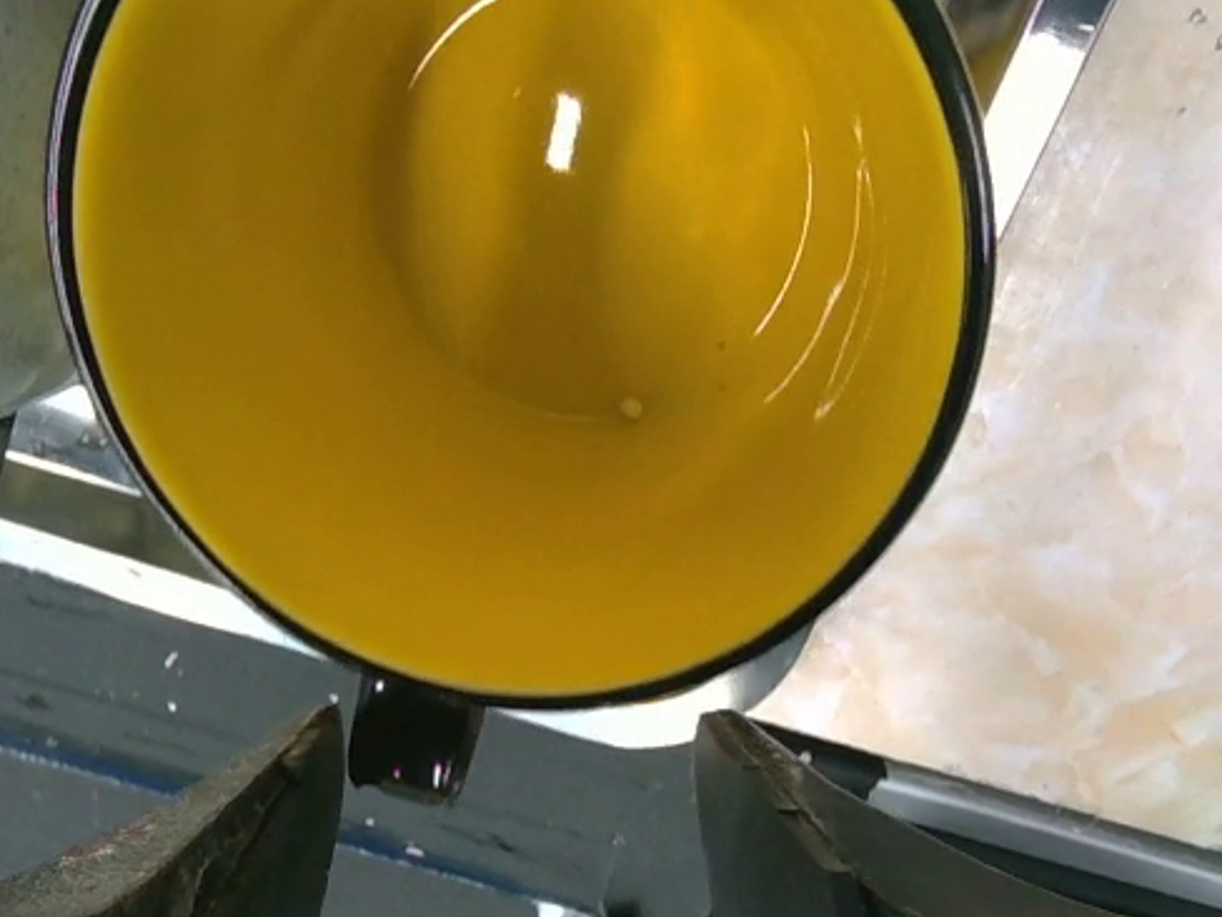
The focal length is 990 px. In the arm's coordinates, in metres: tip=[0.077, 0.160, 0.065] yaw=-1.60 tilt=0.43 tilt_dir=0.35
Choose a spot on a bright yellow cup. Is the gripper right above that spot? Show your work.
Bright yellow cup: at (529, 321)
Where the gripper would land: (569, 564)
Gap right in the image: about -0.003 m
Gap up in the image: about 0.055 m
Image right, in the arm's axes = (cos(yaw), sin(yaw)) = (cos(-1.60), sin(-1.60)) = (-0.029, -1.000)
Image up, in the arm's axes = (-sin(yaw), cos(yaw)) = (1.000, -0.029)
Move = gap right * image right + gap up * image up = -0.003 * (-0.029, -1.000) + 0.055 * (1.000, -0.029) = (0.055, 0.001) m
Goal = tip + move = (0.077, 0.160) + (0.055, 0.001) = (0.132, 0.161) m
Distance to move = sqrt(0.055^2 + 0.001^2) = 0.055 m
Lined up (within 0.02 m)? 0.055 >= 0.02, so no
